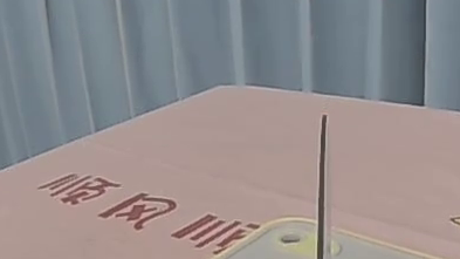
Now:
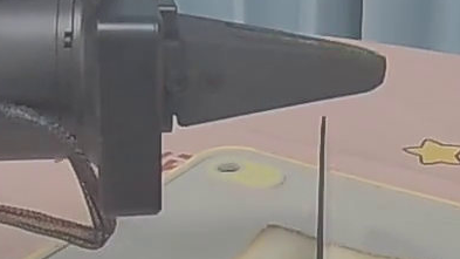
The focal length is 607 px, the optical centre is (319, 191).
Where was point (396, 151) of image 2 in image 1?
[444, 222]
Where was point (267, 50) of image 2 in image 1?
moved
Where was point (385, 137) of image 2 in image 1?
[434, 206]
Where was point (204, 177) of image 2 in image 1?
[269, 247]
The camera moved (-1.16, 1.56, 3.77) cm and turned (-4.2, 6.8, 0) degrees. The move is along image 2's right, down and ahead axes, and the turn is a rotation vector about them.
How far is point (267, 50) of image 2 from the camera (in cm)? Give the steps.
Same point in image 1: it moved, so can't triangulate
Depth by eye ≈ 18.2 cm
